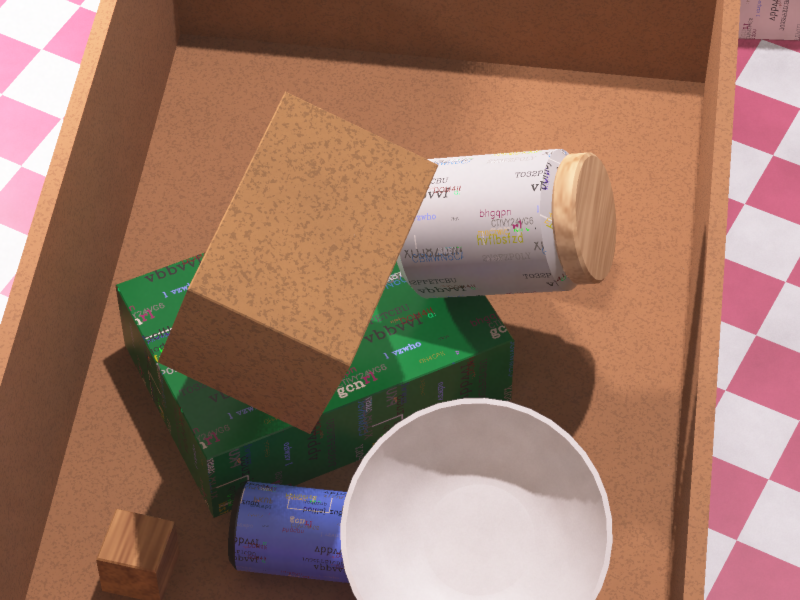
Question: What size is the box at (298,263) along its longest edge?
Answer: 0.17 m

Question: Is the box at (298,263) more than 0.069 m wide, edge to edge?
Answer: yes

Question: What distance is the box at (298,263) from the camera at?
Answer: 1.25 m

